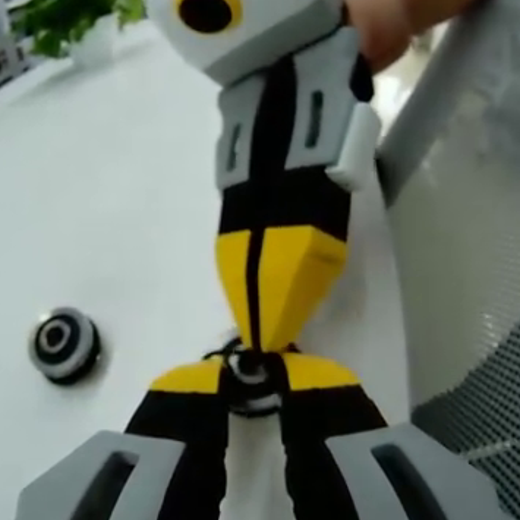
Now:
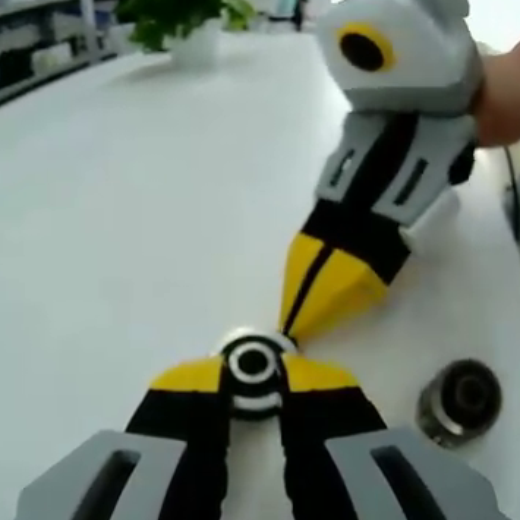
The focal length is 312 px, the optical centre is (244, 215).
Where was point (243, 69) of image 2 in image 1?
[137, 60]
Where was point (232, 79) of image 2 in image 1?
[122, 73]
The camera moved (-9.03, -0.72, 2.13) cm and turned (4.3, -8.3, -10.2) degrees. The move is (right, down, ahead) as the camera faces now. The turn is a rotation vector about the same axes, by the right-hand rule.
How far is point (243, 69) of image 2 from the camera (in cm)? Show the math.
In image 1: (137, 60)
Lens distortion: too large to triangulate
Estimated depth: about 68.0 cm
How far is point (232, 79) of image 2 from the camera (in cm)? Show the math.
In image 1: (122, 73)
Lens distortion: too large to triangulate
Estimated depth: about 59.2 cm
